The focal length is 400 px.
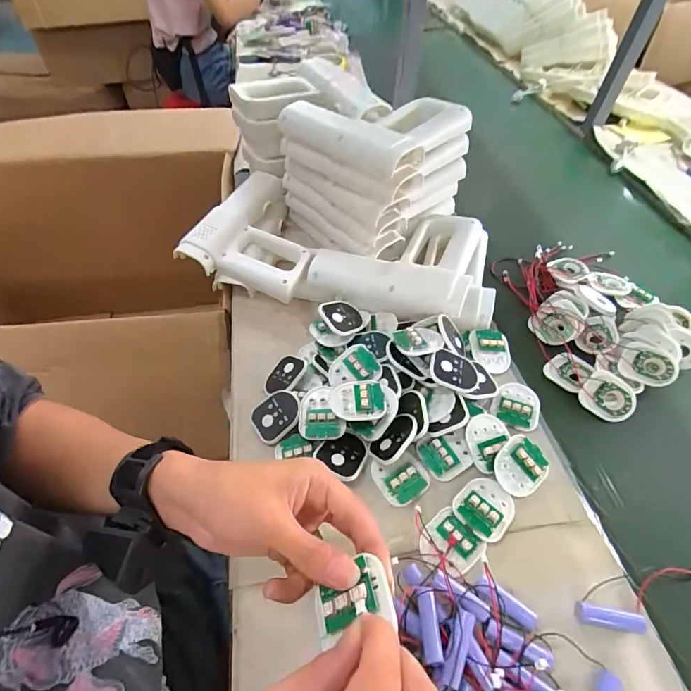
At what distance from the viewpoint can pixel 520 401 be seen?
0.455m

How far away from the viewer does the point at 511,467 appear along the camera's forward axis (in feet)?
1.295

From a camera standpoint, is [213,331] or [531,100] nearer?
[213,331]

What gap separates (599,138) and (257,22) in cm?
116.5

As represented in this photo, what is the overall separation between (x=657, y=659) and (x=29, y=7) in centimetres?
266.9

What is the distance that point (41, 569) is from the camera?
26.1cm

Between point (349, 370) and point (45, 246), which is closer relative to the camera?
point (349, 370)

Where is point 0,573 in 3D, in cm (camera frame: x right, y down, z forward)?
(-19.6, 13.0, 22.8)

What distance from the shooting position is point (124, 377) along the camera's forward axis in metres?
0.583

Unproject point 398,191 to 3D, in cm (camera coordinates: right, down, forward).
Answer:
(6.6, -19.3, 50.8)

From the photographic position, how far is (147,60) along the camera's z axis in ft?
5.427

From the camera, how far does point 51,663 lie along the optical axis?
24.6cm

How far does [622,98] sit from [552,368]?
75.9 cm

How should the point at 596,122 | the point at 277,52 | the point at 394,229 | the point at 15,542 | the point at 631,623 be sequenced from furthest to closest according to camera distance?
1. the point at 277,52
2. the point at 596,122
3. the point at 394,229
4. the point at 631,623
5. the point at 15,542

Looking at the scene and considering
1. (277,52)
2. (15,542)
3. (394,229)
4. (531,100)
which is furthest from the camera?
(277,52)

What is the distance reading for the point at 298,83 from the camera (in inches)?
24.97

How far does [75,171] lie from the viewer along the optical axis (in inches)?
35.20

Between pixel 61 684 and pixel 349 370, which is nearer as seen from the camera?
pixel 61 684

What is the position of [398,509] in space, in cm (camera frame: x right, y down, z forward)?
(5.2, 16.1, 39.4)

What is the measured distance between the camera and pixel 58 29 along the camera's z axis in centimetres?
183.0

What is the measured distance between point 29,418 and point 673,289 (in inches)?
36.00

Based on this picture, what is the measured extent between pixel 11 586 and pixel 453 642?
0.299 m

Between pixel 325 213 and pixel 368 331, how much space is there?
0.206 metres
